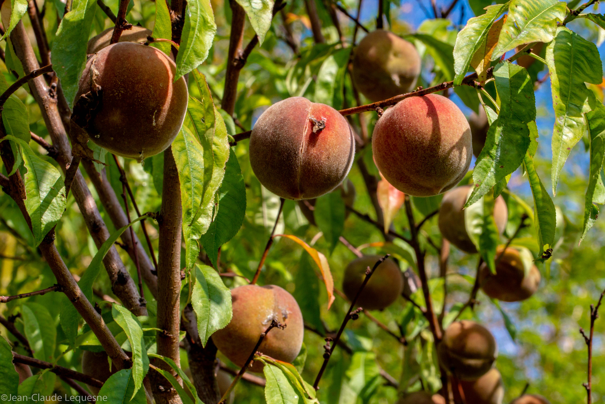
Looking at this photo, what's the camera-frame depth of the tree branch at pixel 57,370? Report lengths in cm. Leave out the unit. 48.8
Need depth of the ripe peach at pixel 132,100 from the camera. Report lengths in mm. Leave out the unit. 411
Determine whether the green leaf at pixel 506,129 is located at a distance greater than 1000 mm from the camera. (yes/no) no
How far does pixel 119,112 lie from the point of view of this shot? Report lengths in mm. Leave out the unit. 411
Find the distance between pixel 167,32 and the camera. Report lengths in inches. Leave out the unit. 17.3
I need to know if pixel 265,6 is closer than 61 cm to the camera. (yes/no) yes
